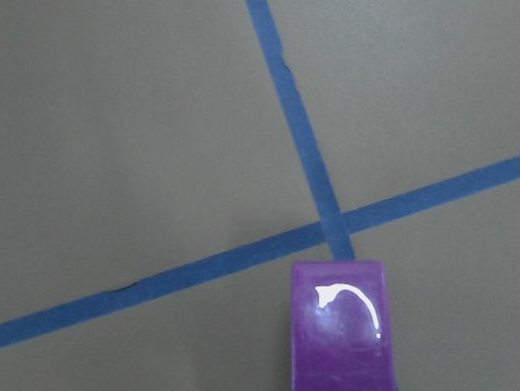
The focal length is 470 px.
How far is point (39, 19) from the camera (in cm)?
22.9
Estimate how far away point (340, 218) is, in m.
0.209
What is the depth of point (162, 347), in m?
0.200
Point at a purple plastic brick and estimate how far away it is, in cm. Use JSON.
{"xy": [342, 352], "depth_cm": 15.2}
